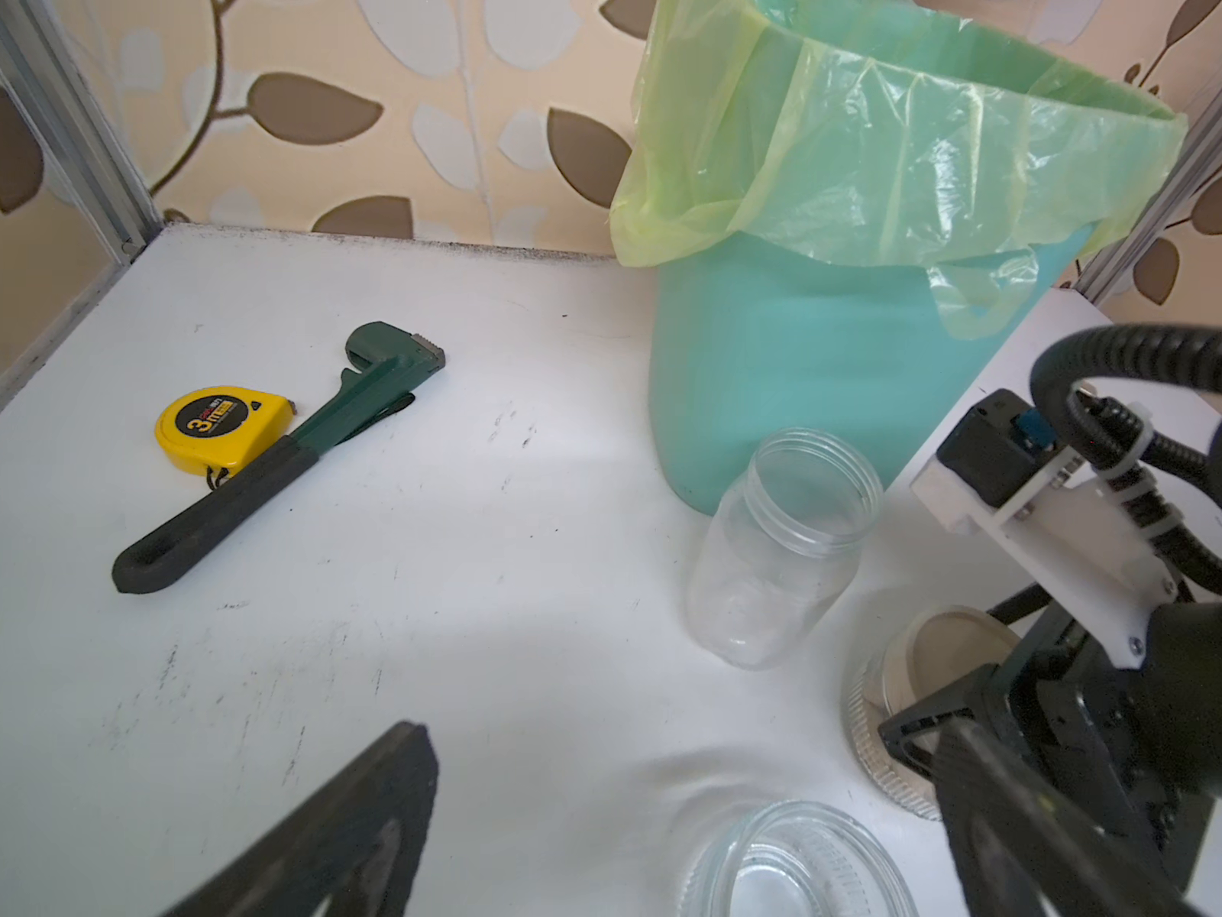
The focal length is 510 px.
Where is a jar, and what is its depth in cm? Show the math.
Position in the image: (796, 513)
Endpoints: (714, 515), (848, 583)
Span in pixels = sqrt((848 - 714)^2 + (583 - 515)^2) = 150 px
True span: about 6.9 cm
Depth = focal length * true span / span in pixels = 510 * 6.9 / 150 = 23.5 cm
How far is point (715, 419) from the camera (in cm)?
29.8
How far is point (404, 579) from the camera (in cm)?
29.6
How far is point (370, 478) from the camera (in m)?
0.34
